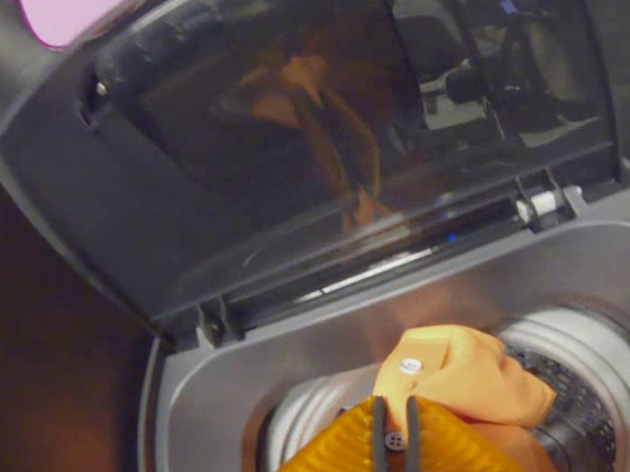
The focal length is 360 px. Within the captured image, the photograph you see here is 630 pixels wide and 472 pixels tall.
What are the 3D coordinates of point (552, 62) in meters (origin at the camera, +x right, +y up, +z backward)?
(0.122, 0.116, -0.147)

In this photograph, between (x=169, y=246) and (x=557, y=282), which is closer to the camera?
(x=557, y=282)

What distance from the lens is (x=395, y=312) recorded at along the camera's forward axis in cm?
19.4

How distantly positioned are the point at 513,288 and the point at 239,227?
0.169 meters

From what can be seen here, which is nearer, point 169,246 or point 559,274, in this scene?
point 559,274

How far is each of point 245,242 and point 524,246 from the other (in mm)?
165

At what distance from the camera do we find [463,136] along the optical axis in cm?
17.9

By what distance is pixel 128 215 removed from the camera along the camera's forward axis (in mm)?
210

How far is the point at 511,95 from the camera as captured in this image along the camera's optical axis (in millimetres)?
162

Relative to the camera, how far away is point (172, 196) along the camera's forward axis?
203 millimetres

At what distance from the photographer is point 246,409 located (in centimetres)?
20.7

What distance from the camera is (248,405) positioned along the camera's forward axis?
20.9 cm

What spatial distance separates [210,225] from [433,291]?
139mm

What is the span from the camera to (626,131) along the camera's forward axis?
0.336m

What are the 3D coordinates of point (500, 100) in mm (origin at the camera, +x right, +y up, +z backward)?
(95, 87, -165)

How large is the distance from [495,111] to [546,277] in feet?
0.379
